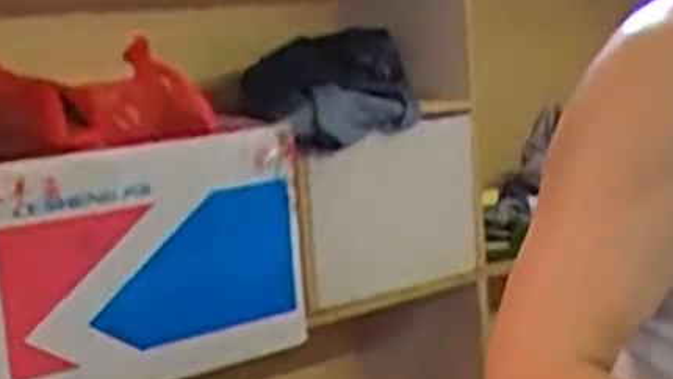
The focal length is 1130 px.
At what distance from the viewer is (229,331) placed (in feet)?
4.244

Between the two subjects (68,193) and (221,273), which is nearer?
(68,193)

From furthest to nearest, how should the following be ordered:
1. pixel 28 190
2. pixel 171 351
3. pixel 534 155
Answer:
pixel 534 155
pixel 171 351
pixel 28 190

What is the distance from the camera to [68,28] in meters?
1.354

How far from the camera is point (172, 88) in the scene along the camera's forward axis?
137.4 centimetres

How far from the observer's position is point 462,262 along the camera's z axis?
164.3 cm

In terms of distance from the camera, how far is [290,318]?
1319mm

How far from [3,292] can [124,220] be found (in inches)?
5.41

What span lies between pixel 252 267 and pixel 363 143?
283 mm

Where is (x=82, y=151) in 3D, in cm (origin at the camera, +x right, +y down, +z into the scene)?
(-27.9, -4.2, 125.8)

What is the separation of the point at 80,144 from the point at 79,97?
0.146 m

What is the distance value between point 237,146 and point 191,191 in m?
0.077

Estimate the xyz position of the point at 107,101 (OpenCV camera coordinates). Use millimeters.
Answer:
(-283, -109, 1419)

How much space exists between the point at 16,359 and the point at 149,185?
22.3 centimetres

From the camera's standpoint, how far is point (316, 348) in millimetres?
1374

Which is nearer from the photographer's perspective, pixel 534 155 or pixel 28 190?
pixel 28 190

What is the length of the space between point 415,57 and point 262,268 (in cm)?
38.4

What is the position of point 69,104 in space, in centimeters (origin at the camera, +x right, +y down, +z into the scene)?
(-32.0, -10.2, 137.8)

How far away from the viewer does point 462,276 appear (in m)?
1.657

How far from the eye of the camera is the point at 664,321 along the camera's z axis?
0.853m

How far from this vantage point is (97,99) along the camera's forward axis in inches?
56.32

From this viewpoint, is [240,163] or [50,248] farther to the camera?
[240,163]

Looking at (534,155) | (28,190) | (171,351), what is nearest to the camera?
(28,190)
